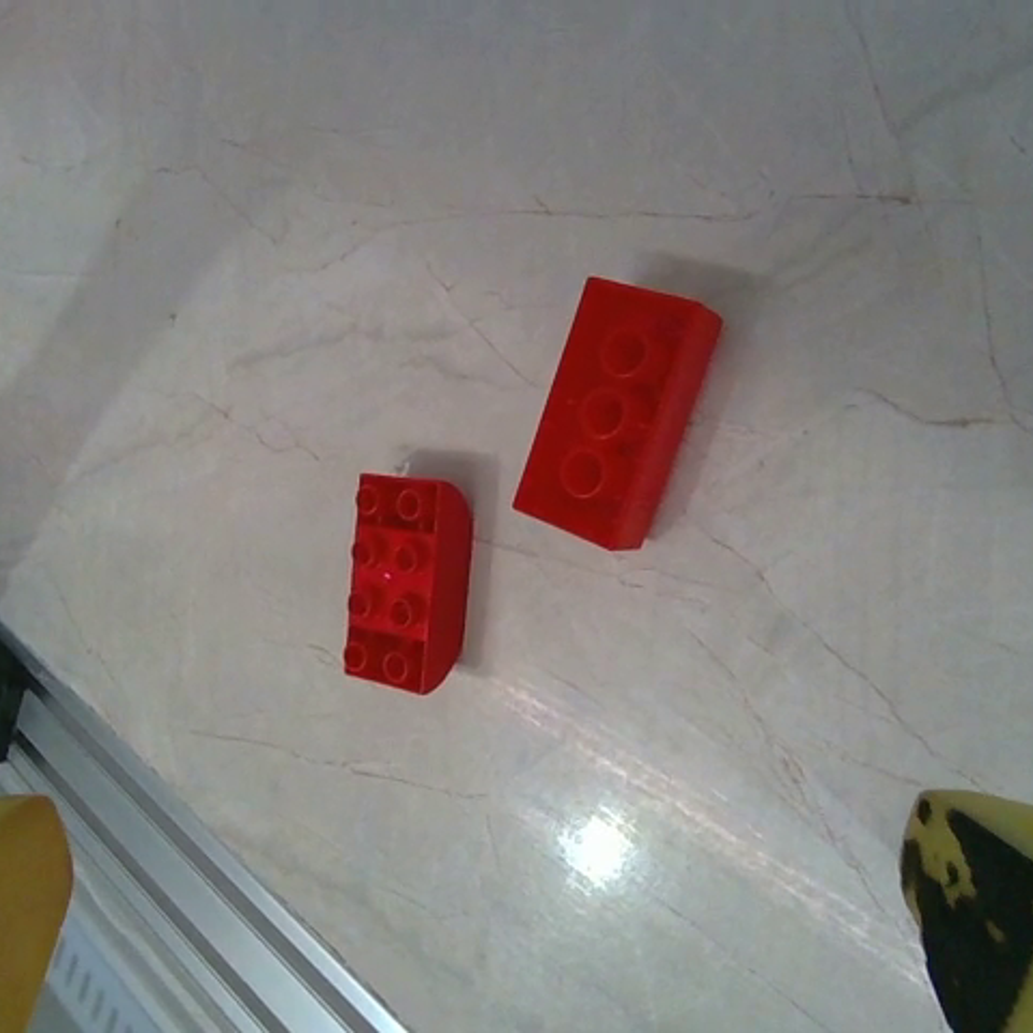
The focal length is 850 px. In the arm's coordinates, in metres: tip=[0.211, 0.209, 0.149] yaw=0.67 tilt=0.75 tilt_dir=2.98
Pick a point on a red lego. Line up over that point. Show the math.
Red lego: pixel (640, 345)
Where the gripper would land: (778, 688)
Error right in the picture ≈ -0.025 m
Error up in the picture ≈ 0.086 m
Picture right, in the arm's axes = (cos(yaw), sin(yaw)) = (cos(0.67), sin(0.67)) = (0.784, 0.621)
Picture up, in the arm's axes = (-sin(yaw), cos(yaw)) = (-0.621, 0.784)
Move = error right × picture right + error up × picture up = -0.025 × (0.784, 0.621) + 0.086 × (-0.621, 0.784) = (-0.073, 0.052) m
Goal = tip + move = (0.211, 0.209) + (-0.073, 0.052) = (0.138, 0.261) m
Distance to move = √((-0.073)² + 0.052²) = 0.090 m
Lined up before moving (within 0.02 m)? 0.090 ≥ 0.02, so no
